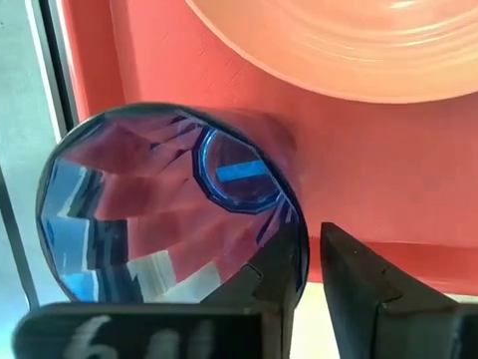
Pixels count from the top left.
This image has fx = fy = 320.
Question: What's the spacing between the jaw tips and the small faceted tumbler at [165, 198]?
Answer: 74 millimetres.

